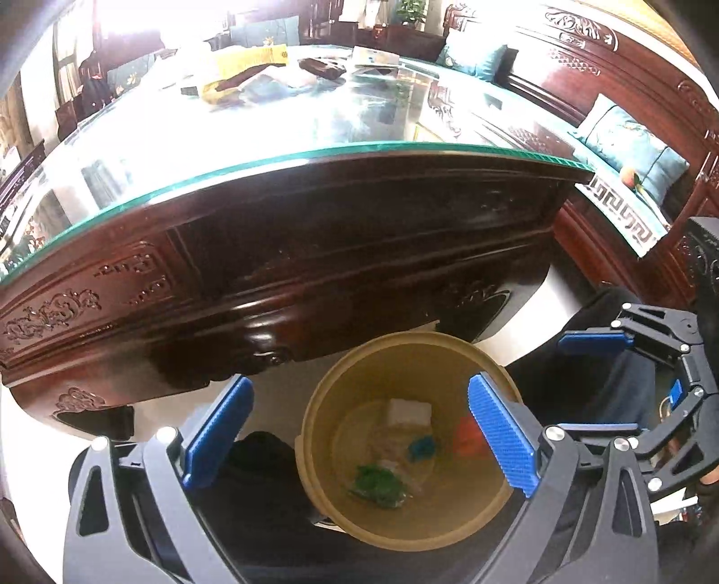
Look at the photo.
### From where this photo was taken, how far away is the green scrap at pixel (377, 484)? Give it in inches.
16.4

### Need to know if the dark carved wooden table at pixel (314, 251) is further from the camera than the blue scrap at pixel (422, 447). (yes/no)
no

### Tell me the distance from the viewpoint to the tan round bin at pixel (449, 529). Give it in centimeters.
23.3

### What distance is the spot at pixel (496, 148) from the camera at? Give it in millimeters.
186

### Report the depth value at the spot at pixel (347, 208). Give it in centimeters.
20.6

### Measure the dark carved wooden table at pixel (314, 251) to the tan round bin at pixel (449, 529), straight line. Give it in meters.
0.350

